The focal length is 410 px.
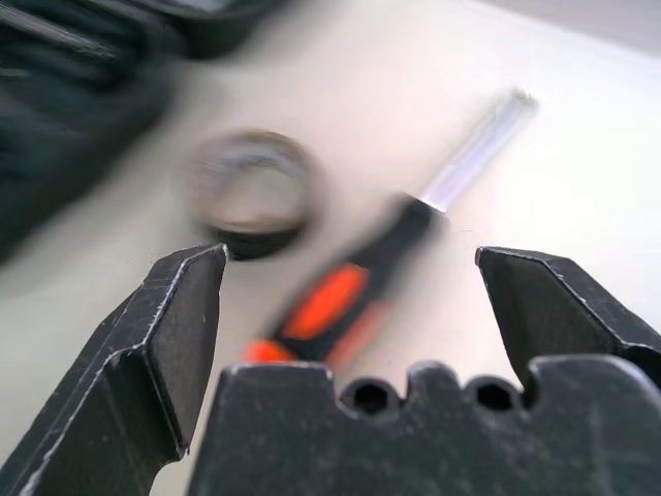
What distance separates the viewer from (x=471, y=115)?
0.620ft

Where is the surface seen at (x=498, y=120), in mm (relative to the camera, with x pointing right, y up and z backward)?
(79, 56, -188)

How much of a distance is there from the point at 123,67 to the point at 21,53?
4.7 cm

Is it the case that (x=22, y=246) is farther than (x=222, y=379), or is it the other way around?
(x=22, y=246)

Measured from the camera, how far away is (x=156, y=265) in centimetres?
7.8

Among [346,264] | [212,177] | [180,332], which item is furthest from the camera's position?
[212,177]

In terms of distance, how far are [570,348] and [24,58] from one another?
0.228m

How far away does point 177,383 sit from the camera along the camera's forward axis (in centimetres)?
6.7

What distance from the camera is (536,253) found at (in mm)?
83

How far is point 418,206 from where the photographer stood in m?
0.148

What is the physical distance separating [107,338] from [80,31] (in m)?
0.180

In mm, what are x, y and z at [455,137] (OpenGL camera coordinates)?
(57, 47, -182)

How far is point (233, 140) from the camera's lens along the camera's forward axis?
167 millimetres

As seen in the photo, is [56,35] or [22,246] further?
[56,35]

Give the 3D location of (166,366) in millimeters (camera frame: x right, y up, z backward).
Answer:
(-25, -19, -63)

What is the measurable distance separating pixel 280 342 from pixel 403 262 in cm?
5.5

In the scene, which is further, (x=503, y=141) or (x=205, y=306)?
(x=503, y=141)

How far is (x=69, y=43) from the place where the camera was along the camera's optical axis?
18.0 cm

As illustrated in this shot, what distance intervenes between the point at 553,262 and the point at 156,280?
73mm

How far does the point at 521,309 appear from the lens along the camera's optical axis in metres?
0.086

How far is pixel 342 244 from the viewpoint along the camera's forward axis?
15.3 centimetres

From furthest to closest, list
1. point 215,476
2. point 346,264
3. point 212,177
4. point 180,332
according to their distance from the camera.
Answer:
point 212,177
point 346,264
point 180,332
point 215,476
